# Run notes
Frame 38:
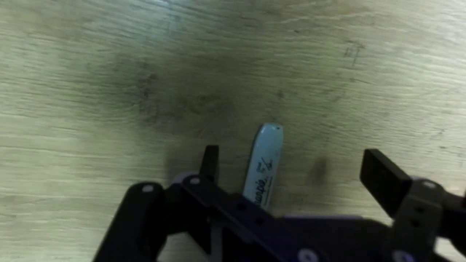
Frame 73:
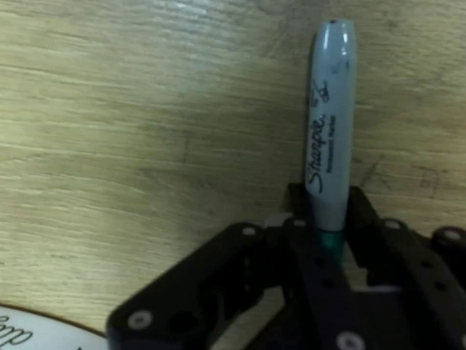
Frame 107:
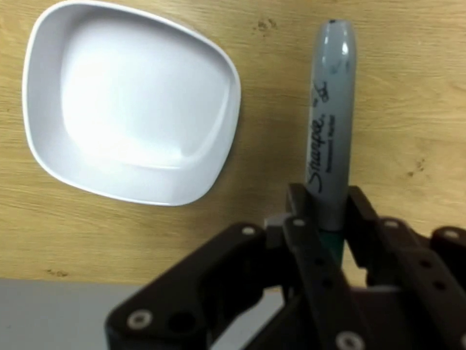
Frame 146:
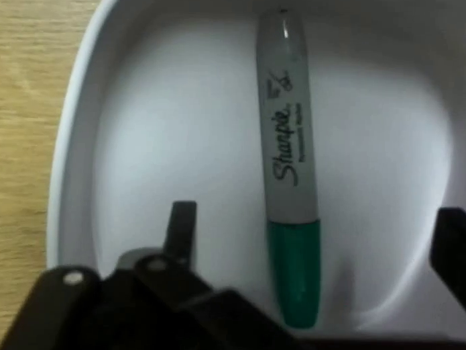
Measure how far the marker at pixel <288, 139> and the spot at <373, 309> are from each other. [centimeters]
I'd say 10 centimeters.
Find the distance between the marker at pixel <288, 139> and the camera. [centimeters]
The depth is 22 centimeters.
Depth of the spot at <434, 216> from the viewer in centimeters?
It's roughly 24 centimeters from the lens.
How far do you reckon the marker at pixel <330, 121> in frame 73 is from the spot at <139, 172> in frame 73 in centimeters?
I'd say 9 centimeters.
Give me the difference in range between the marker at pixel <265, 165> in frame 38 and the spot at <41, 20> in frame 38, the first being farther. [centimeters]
Just about 5 centimeters.
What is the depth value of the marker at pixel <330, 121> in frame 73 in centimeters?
About 14 centimeters.
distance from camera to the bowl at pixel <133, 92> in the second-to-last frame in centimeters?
The bowl at pixel <133, 92> in the second-to-last frame sits about 37 centimeters away.
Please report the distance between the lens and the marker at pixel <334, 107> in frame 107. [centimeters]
14 centimeters, roughly.
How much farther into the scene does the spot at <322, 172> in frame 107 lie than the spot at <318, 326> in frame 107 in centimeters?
I'd say 7 centimeters.
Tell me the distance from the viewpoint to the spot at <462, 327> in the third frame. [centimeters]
Roughly 7 centimeters from the viewpoint.
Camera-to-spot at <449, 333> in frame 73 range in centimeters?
Maybe 7 centimeters.
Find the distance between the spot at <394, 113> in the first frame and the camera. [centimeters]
Close to 21 centimeters.
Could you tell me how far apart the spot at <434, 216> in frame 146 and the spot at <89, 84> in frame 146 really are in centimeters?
My estimate is 17 centimeters.
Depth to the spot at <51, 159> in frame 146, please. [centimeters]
Roughly 21 centimeters from the viewpoint.
